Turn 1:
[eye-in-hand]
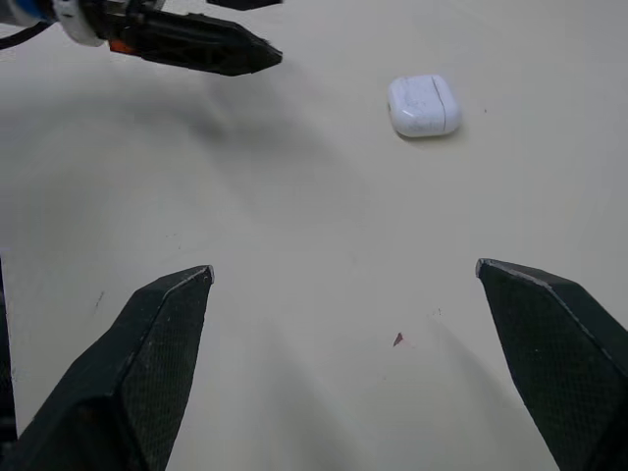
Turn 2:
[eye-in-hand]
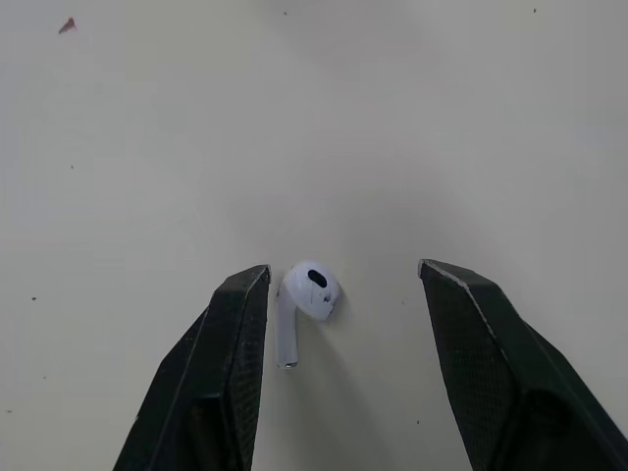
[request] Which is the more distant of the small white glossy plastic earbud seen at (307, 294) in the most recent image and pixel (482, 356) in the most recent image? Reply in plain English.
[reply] The small white glossy plastic earbud seen at (307, 294) in the most recent image lies farther out.
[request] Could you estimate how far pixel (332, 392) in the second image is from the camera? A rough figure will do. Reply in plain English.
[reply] Its depth is about 11 cm.
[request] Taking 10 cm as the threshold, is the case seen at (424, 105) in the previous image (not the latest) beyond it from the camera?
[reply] yes
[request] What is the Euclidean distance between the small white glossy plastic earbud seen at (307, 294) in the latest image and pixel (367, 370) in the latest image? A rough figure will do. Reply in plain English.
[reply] Around 3 cm, point to point.
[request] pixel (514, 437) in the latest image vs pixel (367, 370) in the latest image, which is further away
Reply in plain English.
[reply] My answer is pixel (367, 370) in the latest image.
